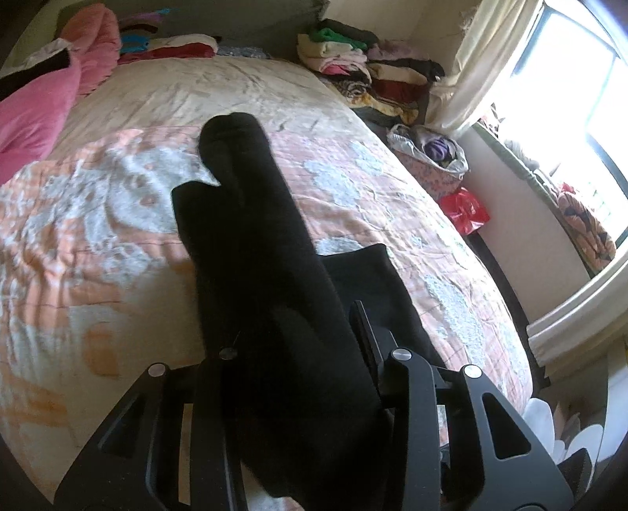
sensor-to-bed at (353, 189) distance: 44.8 cm
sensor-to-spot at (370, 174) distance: 51.7 cm
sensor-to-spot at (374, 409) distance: 6.4 cm
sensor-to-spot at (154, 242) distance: 24.1 cm
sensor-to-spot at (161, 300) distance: 20.8 cm
